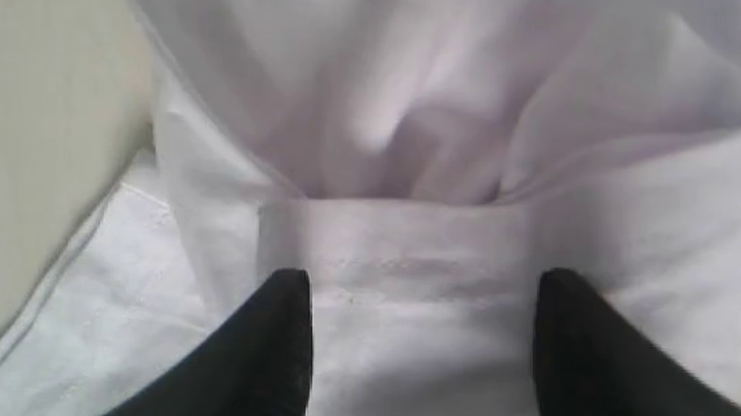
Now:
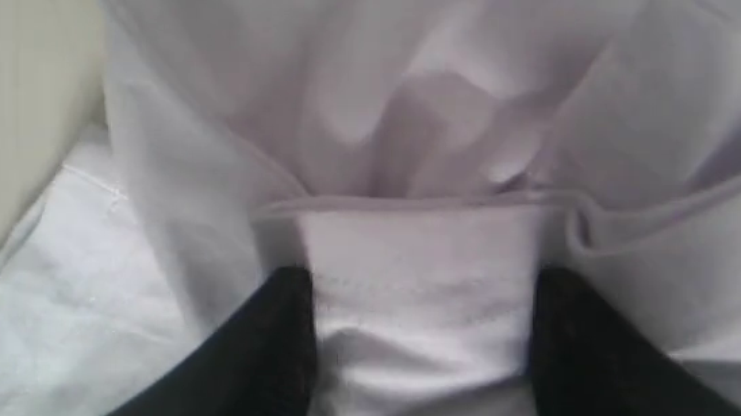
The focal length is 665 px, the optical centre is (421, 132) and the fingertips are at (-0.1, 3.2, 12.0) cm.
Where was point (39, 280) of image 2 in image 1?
[96, 283]
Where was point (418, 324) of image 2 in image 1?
[414, 310]
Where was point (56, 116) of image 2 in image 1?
[108, 142]
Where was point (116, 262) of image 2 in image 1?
[164, 266]
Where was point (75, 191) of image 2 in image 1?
[130, 206]
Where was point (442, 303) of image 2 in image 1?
[434, 292]
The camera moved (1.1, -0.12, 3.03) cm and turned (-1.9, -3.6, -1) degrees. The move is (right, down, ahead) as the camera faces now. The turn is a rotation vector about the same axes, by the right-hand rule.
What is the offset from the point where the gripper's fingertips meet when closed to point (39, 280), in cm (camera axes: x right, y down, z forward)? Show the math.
Match in image 1: (96, 283)
Lens distortion: small
Without the rotation = (96, 283) rotated by (1.9, 3.6, 1) degrees = (146, 251)
Parallax in x = 146 - 39 = 107 px
Pixels from centre = 146 - 421 = -275 px
Depth = (focal length · move right - pixels from centre · move ahead) / parallax = (665 · 1.1 - (-275) · 3.03) / 107 = (731.5 - (-833.25)) / 107 = 1564.75 / 107 = 14.6 cm
Right of the camera = (x - centre x) · depth / focal length = (39 - 421) · 14.6 / 665 = -8.4 cm
Down from the camera = (y - centre y) · depth / focal length = (280 - 132) · 14.6 / 665 = 3.2 cm
Offset = (right, down, depth) - fingertips = (-8.4, 3.2, 14.6) - (-0.1, 3.2, 12.0) = (-8.3, 0.0, 2.6) cm
Would closing now pinch that exact spot? no
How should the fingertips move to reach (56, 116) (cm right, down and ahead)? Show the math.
Match in image 1: (108, 142)
Lens distortion: small
Without the rotation = (108, 142) rotated by (1.9, 3.6, 1) degrees = (158, 115)
Parallax in x = 158 - 56 = 102 px
Pixels from centre = 158 - 421 = -263 px
Depth = (focal length · move right - pixels from centre · move ahead) / parallax = (665 · 1.1 - (-263) · 3.03) / 102 = (731.5 - (-796.89)) / 102 = 1528.39 / 102 = 15.0 cm
Right of the camera = (x - centre x) · depth / focal length = (56 - 421) · 15.0 / 665 = -8.2 cm
Down from the camera = (y - centre y) · depth / focal length = (116 - 132) · 15.0 / 665 = -0.4 cm
Offset = (right, down, depth) - fingertips = (-8.2, -0.4, 15.0) - (-0.1, 3.2, 12.0) = (-8.1, -3.6, 3.0) cm
Would closing now pinch that exact spot? no
